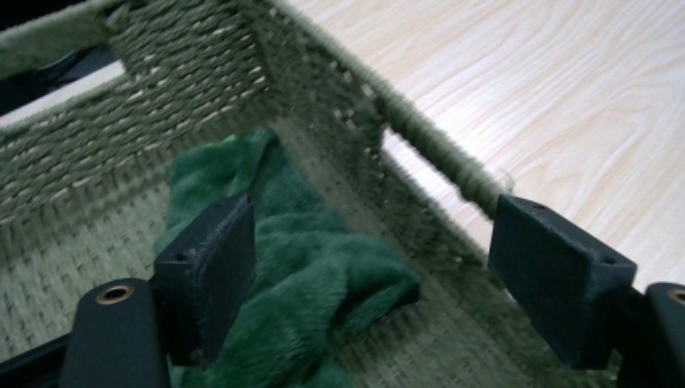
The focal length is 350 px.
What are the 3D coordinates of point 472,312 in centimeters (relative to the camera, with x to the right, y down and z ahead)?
(7.8, 7.2, 21.1)

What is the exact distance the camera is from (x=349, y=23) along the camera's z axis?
0.356m

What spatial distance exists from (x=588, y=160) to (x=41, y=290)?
401mm

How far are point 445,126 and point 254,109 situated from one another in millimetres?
160

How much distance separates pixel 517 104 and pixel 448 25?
0.116m

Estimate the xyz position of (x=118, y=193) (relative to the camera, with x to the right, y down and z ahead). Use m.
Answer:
(-0.169, -0.001, 0.263)

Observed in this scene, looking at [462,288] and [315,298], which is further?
[462,288]

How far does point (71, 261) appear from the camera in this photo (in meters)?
0.239

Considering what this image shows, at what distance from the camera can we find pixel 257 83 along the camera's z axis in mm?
291

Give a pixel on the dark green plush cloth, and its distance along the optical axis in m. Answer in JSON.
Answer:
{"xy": [315, 283], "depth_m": 0.158}

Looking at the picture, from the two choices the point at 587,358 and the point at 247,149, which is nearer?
the point at 587,358

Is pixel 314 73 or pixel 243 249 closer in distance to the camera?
pixel 243 249

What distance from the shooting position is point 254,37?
0.257 metres

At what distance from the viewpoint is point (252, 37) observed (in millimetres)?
258

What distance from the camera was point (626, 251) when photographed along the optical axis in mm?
233

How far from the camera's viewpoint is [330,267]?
164 millimetres

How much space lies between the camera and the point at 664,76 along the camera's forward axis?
309 millimetres

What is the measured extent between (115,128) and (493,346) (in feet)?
0.951
